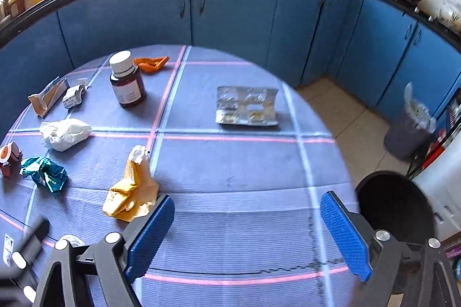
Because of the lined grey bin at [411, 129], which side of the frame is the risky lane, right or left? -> right
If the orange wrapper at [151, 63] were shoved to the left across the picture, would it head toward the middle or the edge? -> the edge
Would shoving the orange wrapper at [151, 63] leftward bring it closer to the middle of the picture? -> no
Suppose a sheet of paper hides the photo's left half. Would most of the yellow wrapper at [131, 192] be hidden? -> yes
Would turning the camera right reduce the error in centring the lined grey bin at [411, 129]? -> yes
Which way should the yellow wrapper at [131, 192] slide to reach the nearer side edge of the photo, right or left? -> left
